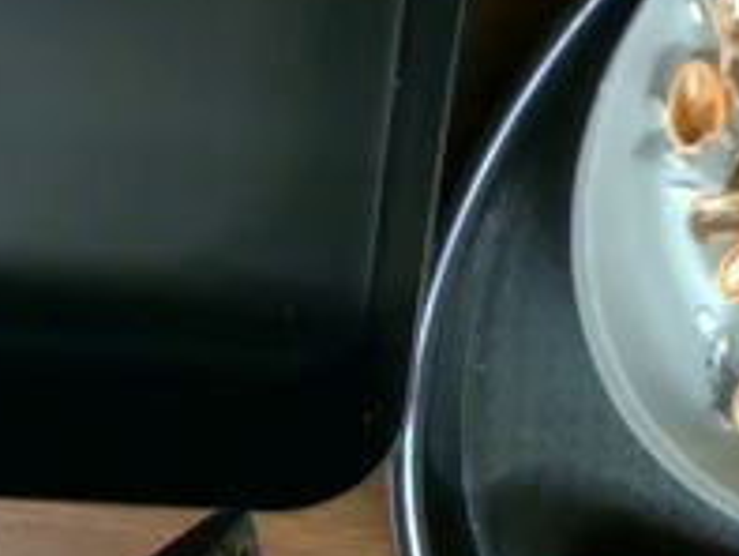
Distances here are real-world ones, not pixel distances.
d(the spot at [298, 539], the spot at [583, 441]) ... 72mm
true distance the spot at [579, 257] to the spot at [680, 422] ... 53mm
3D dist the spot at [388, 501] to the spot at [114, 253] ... 86mm
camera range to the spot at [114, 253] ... 275mm
